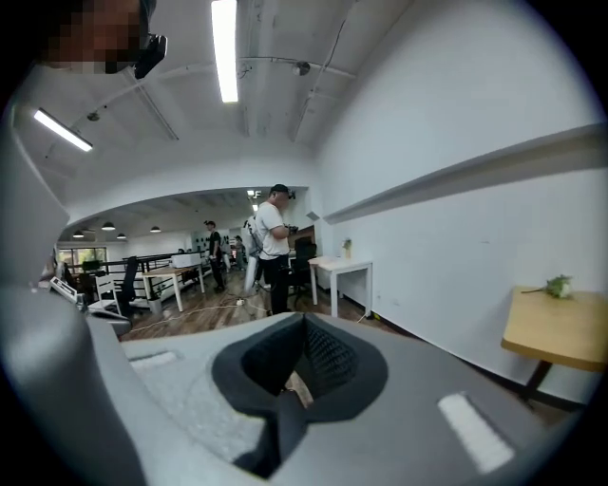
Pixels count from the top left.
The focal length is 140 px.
whether pixel (332,219) is farther from the viewer than pixel (400,276)
yes
whats closer to the camera pixel (214,214) or pixel (258,164)
pixel (258,164)
distance from camera to pixel (416,171)?
0.90 m
How much distance separates the camera from pixel (435,264)?
0.95 m
How much is the distance from pixel (214,214) to pixel (435,264)?
6.81 m
